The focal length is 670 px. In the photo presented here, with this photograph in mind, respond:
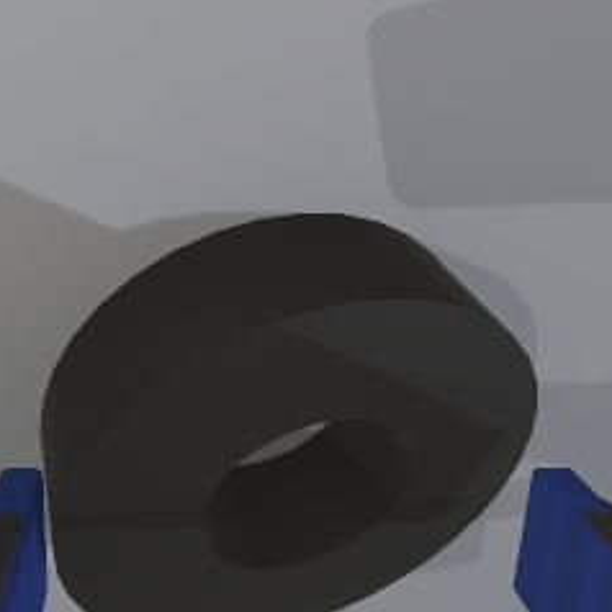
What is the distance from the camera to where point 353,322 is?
3.14 inches

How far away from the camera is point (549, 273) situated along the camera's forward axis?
12.1 cm

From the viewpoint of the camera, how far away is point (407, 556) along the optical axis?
0.121 m

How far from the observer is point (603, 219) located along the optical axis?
0.117m

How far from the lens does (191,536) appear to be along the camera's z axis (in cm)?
9.4

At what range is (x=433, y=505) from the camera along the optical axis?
0.373 feet

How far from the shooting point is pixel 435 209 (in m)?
0.101

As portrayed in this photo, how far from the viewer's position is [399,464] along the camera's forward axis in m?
0.108
